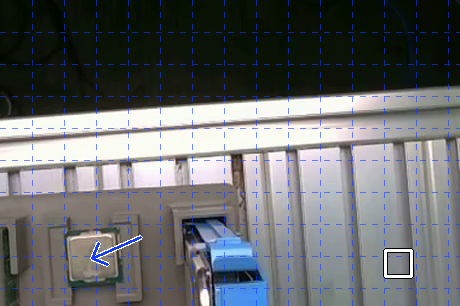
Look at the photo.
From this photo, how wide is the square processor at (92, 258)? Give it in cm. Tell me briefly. The square processor at (92, 258) has a width of 3.6 centimetres.
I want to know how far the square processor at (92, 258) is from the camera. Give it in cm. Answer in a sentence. The distance between the camera and the square processor at (92, 258) comes out to 32.0 centimetres.
